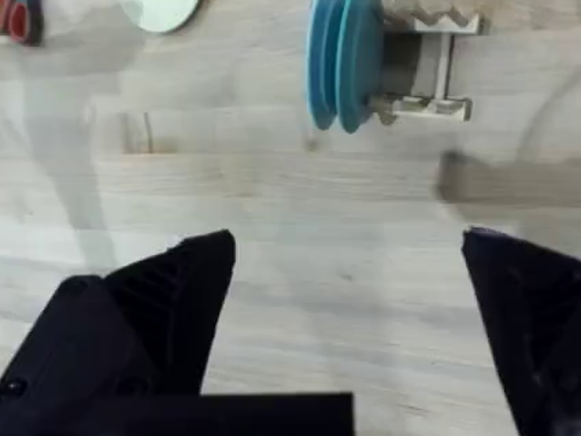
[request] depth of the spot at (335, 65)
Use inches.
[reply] approx. 13.6in
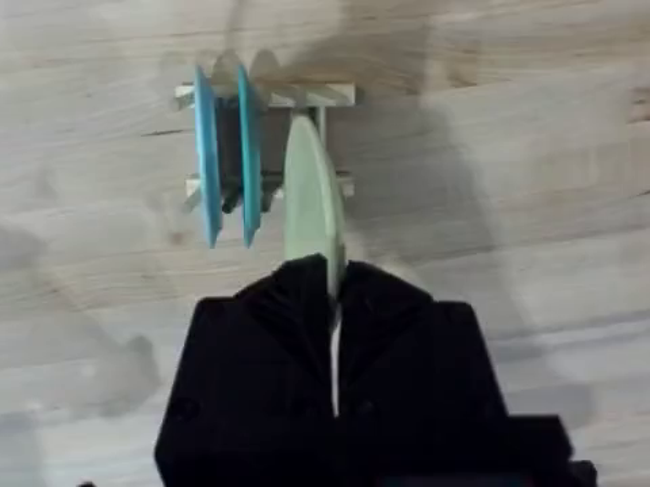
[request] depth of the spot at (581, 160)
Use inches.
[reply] approx. 15.2in
